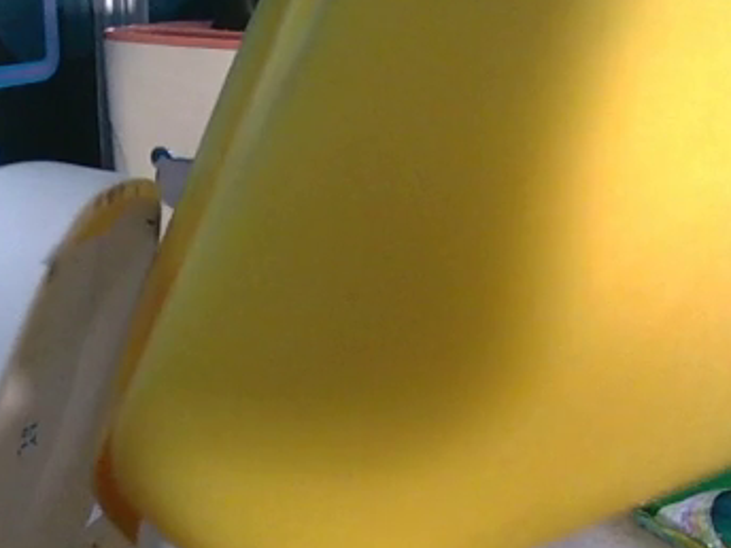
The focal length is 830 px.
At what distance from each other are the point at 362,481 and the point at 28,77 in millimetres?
765

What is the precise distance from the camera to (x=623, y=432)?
3.6 cm

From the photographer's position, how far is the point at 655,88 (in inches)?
1.28

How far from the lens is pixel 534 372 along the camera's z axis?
35mm

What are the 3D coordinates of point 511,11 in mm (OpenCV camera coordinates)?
(5, -10, 33)

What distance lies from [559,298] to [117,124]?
0.512 meters

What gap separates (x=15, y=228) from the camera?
0.154 feet

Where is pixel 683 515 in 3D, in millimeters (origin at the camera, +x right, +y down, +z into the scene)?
(141, 109, 382)

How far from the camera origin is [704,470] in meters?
0.036

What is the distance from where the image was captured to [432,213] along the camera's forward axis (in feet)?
0.112

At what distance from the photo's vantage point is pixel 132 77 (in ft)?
1.618

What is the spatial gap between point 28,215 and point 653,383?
0.116 ft

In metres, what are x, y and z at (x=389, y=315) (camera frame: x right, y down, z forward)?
(0.001, 0.002, 0.035)

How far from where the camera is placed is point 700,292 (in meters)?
0.034

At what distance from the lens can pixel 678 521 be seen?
0.381m
